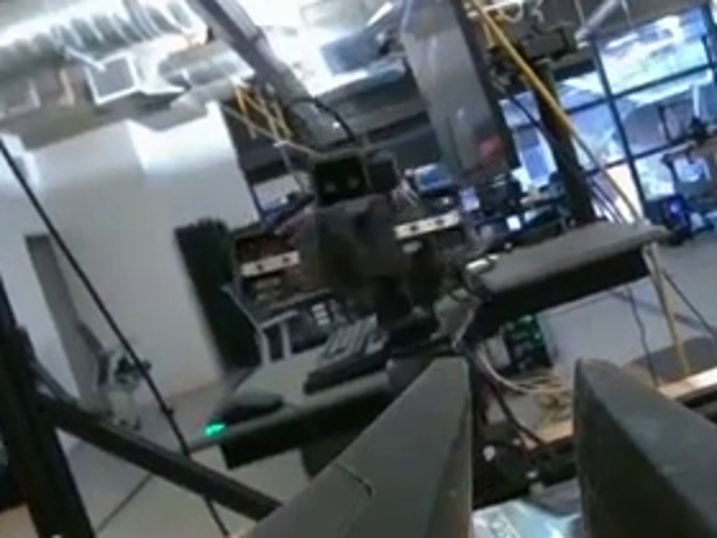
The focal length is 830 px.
Pixel x=49, y=178 is it farther from camera than pixel x=510, y=526?
a: Yes b: No
Answer:
a
camera to pixel x=62, y=201 distance pls
a: 5.51 meters b: 9.32 meters c: 1.92 meters d: 3.25 meters
Answer:
a
what depth is pixel x=60, y=175 at
a: 3.23 meters b: 5.52 meters
Answer:
b
If I'm looking through this camera, how far away is pixel x=119, y=301?
a: 5.49 meters b: 12.02 meters
Answer:
a
Quick one: depth of pixel x=262, y=52?
a: 2.92 meters b: 4.97 meters
Answer:
b
Compute the depth of pixel x=667, y=80 in camera coordinates.
a: 11.48 meters b: 5.56 meters c: 2.69 meters
Answer:
b
Based on this photo, what's the distance between pixel x=49, y=178 and pixel x=60, y=175?
a: 0.04 meters b: 0.06 meters c: 0.02 meters d: 0.11 meters
Answer:
b
